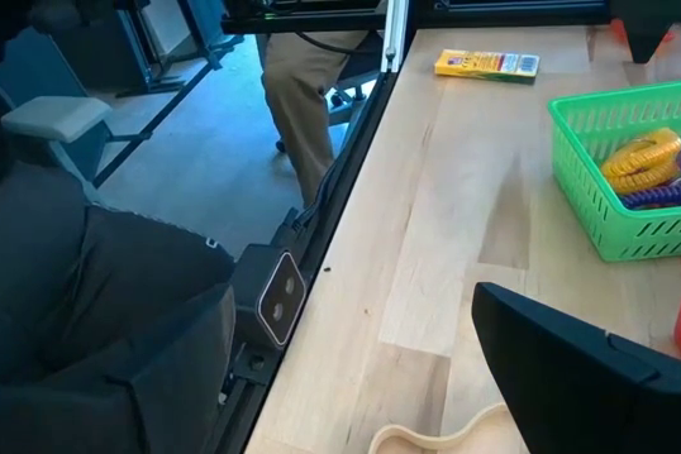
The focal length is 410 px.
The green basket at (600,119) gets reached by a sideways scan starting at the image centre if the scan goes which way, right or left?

right

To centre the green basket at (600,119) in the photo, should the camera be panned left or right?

right

